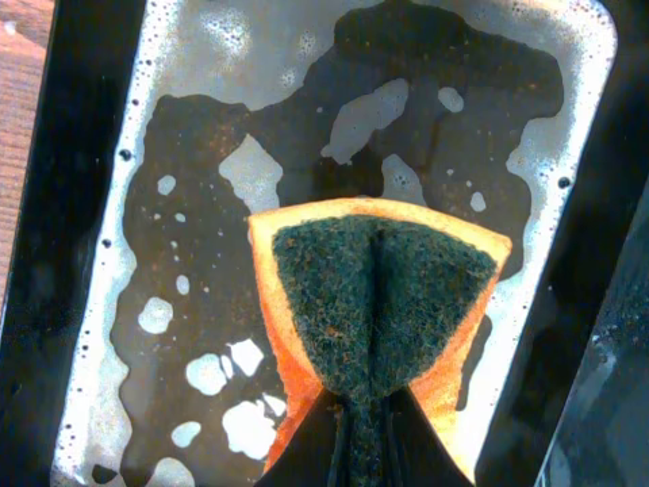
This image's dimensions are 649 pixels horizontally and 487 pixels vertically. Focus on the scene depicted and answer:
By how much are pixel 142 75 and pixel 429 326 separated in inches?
5.67

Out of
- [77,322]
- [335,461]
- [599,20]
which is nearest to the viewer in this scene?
[335,461]

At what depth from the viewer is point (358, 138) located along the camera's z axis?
169 mm

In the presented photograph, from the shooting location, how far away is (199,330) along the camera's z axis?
18.3 cm

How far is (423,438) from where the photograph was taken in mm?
64

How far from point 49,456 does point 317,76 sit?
0.186 m

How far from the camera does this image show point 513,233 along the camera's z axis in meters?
0.170

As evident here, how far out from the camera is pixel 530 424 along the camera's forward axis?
16.2cm

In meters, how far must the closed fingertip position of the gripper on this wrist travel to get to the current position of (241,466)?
0.121

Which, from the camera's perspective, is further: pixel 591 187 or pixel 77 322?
pixel 77 322

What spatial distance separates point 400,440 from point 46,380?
0.161 meters

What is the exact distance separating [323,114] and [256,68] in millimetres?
30

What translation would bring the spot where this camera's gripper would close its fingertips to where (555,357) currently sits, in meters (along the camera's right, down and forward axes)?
(0.078, 0.009, 0.062)

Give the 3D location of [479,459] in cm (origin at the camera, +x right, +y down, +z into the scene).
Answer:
(6.7, 9.3, 18.3)

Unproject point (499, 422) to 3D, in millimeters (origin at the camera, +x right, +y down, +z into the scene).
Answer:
(74, 75, 178)

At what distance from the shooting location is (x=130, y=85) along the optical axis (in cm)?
16.9

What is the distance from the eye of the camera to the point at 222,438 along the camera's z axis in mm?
189

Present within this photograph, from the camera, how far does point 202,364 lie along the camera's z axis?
185 mm

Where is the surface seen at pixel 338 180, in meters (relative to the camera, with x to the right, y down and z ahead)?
(0.006, -0.024, 0.172)

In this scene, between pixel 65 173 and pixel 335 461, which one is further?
pixel 65 173

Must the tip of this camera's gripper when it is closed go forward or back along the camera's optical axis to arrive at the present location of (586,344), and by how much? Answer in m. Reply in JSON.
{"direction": "forward", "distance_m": 0.044}

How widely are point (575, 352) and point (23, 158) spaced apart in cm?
21.9

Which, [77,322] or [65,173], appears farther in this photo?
[77,322]

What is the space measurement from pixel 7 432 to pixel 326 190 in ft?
0.463

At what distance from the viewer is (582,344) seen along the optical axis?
141 millimetres

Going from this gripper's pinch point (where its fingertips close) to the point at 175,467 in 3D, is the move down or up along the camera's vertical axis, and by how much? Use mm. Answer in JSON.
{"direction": "down", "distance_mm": 61}

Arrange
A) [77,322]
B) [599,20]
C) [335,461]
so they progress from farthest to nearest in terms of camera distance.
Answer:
[77,322] → [599,20] → [335,461]
